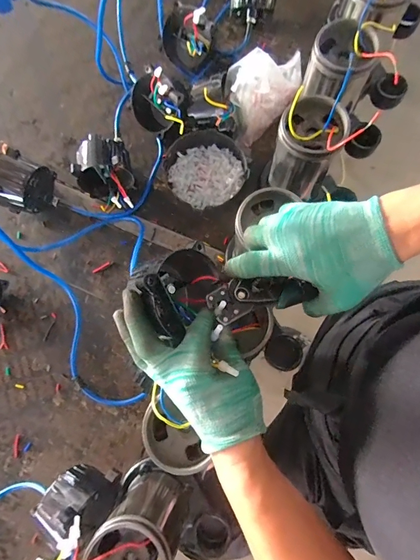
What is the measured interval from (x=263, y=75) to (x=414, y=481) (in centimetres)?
58.7

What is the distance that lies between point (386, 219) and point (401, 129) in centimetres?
161.4

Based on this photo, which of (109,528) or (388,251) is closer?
(388,251)

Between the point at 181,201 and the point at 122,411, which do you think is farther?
the point at 181,201

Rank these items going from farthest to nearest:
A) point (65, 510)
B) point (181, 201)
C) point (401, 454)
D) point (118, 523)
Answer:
1. point (181, 201)
2. point (65, 510)
3. point (118, 523)
4. point (401, 454)

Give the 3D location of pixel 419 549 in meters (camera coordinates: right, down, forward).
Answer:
(0.132, 0.170, 0.207)

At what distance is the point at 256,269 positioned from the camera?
1.037ft

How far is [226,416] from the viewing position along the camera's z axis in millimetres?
287

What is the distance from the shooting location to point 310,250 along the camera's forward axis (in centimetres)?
30.1

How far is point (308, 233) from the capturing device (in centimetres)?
30.4

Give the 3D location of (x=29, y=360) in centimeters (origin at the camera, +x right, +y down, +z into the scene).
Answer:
(-30.9, 13.8, 56.4)

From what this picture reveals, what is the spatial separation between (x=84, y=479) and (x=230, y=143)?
1.846 ft

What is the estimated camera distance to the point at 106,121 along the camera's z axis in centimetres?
65.0

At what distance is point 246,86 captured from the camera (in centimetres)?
58.7

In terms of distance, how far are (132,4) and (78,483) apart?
0.907 m

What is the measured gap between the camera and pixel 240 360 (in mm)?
321

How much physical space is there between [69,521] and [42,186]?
20.05 inches

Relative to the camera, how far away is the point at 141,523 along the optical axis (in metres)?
0.347

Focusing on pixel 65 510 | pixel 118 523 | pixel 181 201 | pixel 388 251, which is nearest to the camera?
pixel 388 251

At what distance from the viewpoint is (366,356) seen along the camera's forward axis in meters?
0.353

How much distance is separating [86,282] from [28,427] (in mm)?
256

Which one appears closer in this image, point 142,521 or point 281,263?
point 281,263

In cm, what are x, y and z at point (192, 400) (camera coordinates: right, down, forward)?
(-1.5, 10.5, 28.8)
